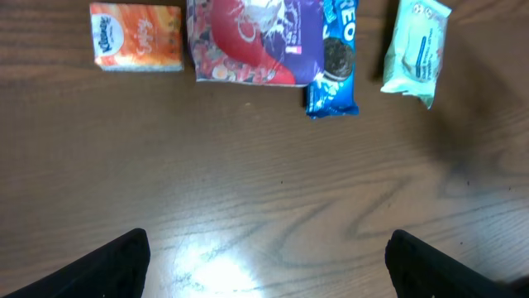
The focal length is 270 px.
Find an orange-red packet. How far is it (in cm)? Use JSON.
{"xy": [136, 34], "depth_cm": 23.1}
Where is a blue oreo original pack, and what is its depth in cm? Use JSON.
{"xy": [329, 91], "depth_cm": 28.1}
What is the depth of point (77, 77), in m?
0.247
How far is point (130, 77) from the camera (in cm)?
25.8
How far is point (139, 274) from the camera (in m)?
0.092
